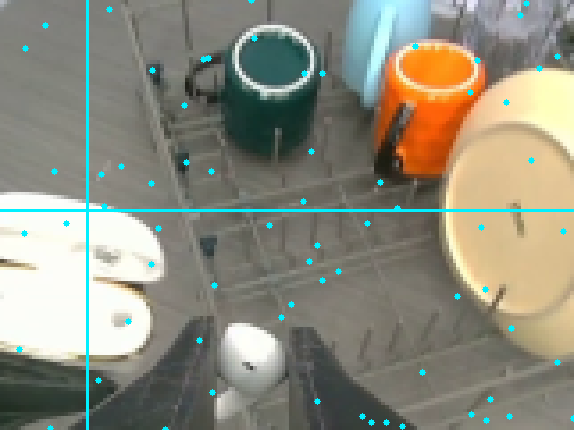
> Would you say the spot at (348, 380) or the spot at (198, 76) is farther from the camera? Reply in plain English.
In this photo, of the spot at (348, 380) and the spot at (198, 76), the more distant one is the spot at (198, 76).
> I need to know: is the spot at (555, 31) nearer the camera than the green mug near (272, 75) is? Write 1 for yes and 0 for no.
0
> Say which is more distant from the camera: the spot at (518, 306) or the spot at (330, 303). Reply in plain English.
Out of the spot at (518, 306) and the spot at (330, 303), the one further from the camera is the spot at (330, 303).
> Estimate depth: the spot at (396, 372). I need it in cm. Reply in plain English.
The spot at (396, 372) is at a depth of 50.9 cm.
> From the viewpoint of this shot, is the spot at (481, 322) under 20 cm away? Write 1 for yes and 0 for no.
0
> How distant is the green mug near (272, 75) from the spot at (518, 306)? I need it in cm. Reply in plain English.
A string stretched from the spot at (518, 306) to the green mug near (272, 75) would measure 26.5 cm.
